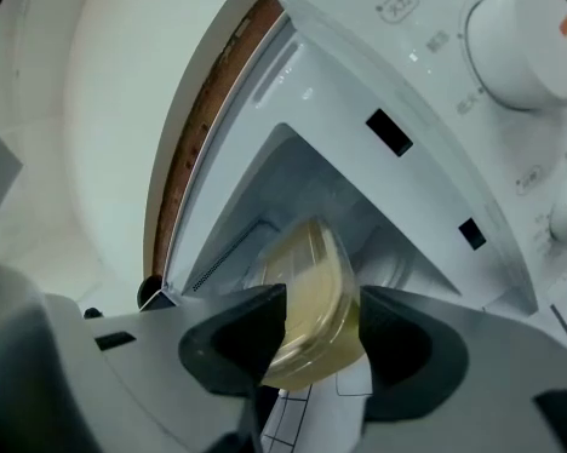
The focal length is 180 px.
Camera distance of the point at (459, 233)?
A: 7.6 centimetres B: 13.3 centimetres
A: 7.6 centimetres
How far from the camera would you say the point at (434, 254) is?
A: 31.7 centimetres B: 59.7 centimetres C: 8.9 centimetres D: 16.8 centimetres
C: 8.9 centimetres
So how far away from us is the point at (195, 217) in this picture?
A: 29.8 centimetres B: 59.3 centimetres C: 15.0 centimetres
C: 15.0 centimetres
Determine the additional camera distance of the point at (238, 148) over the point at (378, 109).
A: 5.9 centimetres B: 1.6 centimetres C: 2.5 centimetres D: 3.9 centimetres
D: 3.9 centimetres
